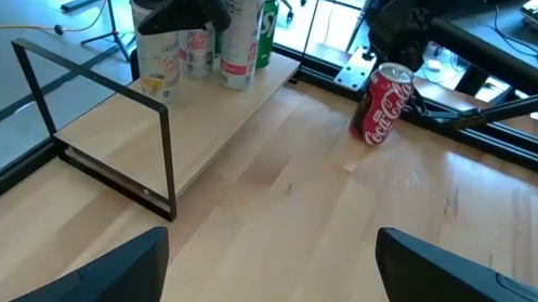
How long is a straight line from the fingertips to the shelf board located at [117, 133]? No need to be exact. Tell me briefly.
Approximately 17 in.
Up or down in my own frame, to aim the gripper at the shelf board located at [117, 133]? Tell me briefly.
Move down.
